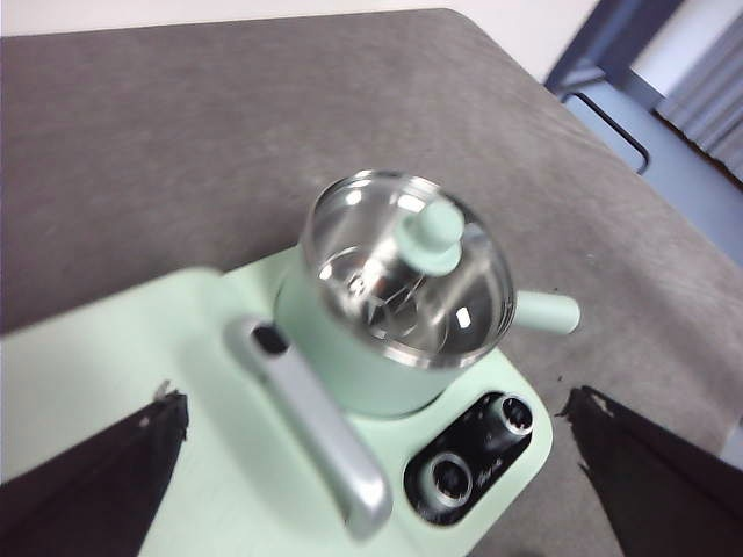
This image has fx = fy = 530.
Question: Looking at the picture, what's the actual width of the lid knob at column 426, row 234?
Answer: about 4cm

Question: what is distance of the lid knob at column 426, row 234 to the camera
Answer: about 33cm

